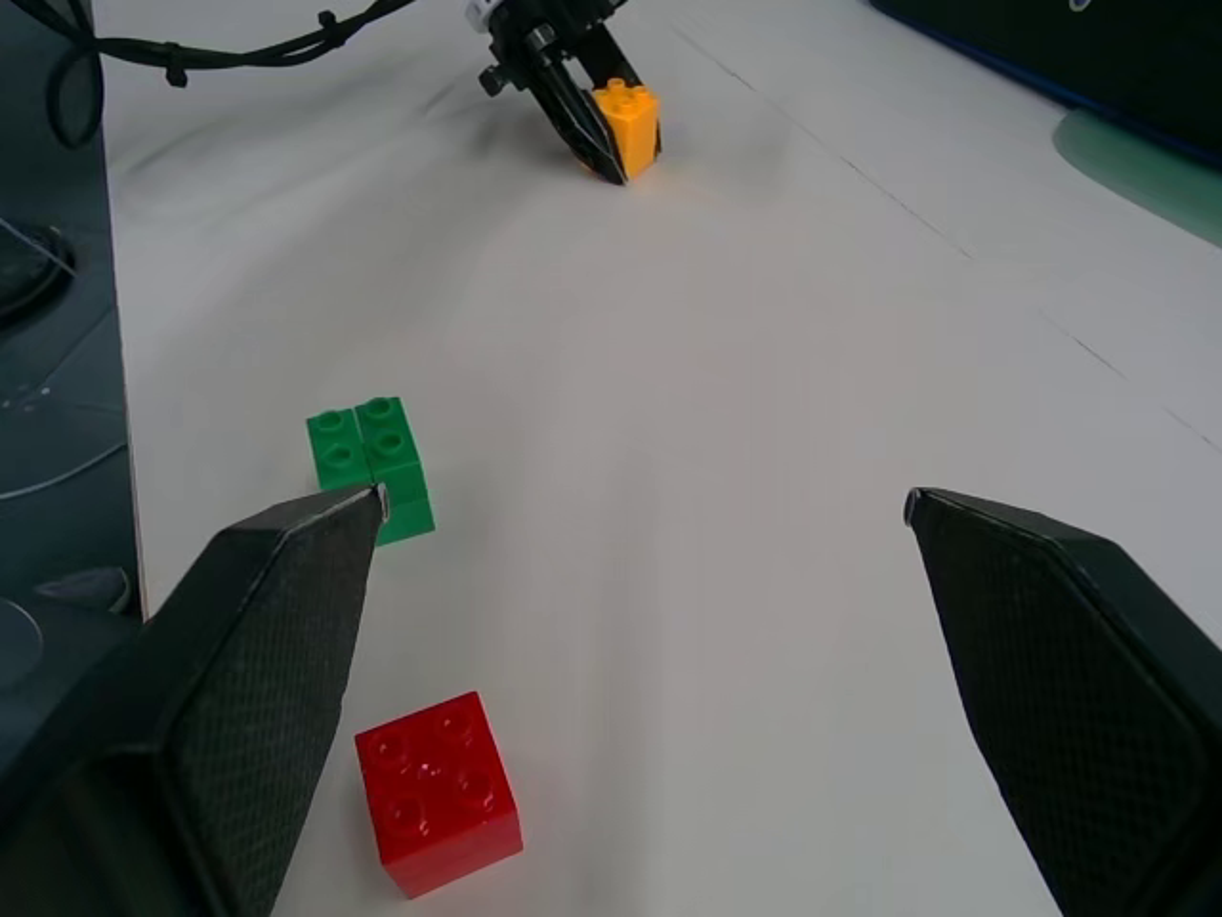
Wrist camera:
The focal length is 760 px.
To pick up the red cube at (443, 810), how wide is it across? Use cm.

3.0

